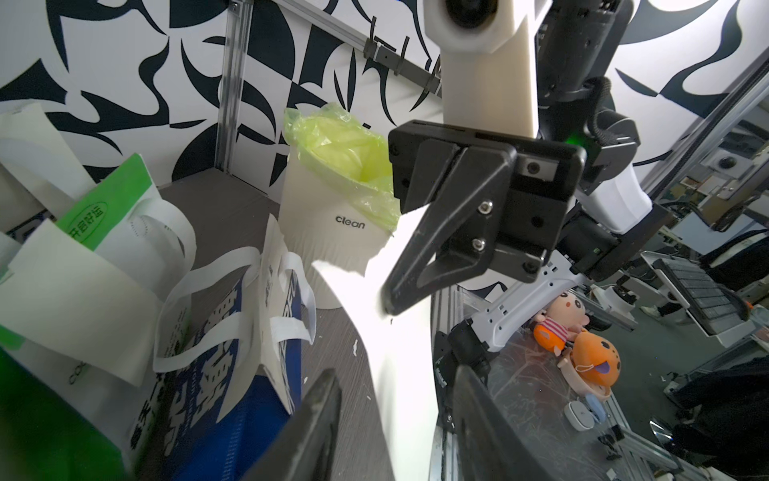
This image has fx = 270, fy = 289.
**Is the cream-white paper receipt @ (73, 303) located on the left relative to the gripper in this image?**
yes

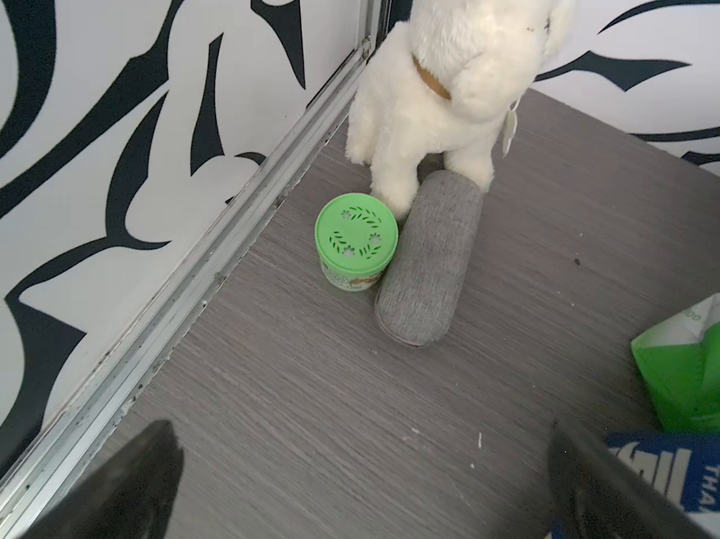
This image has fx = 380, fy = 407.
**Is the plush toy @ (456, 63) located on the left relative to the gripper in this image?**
no

